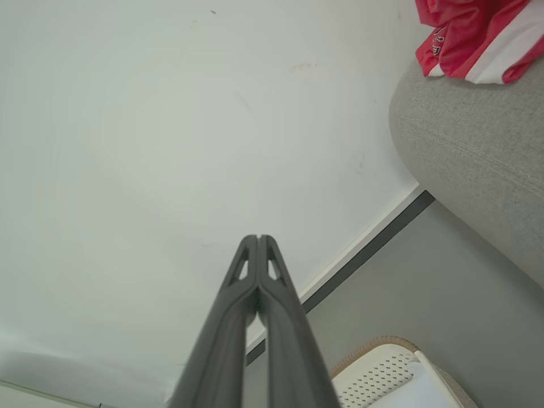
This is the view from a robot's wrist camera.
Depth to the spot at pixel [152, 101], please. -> I'd say 50.6 cm.
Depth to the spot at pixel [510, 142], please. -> I'd say 22.6 cm.
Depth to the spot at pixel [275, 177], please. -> I'd say 60.0 cm.
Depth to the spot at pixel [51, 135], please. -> I'd say 51.3 cm.
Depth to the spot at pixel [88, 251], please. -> I'd say 64.4 cm.
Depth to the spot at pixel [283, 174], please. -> I'd say 59.8 cm.
